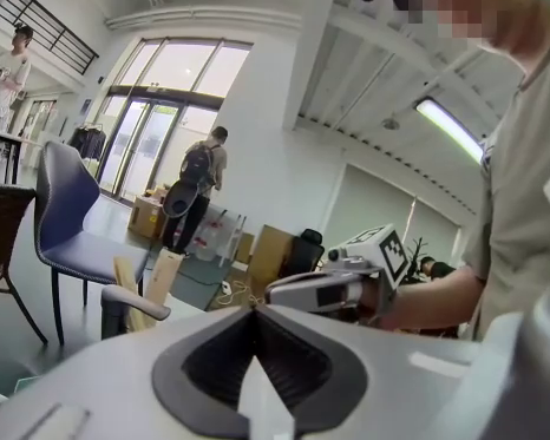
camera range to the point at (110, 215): 7.2 feet.
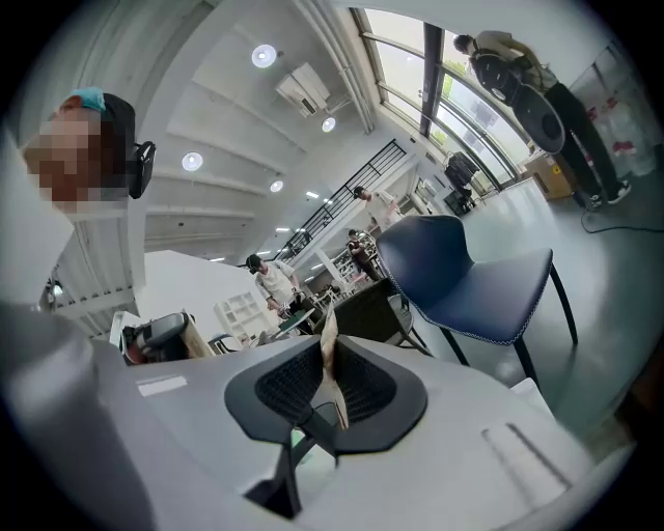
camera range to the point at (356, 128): 16.9 feet.
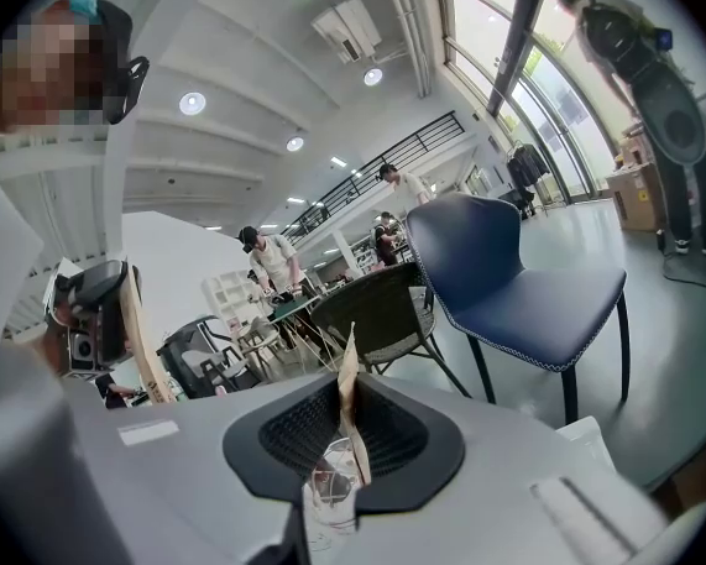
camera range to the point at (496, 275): 1.8 feet.
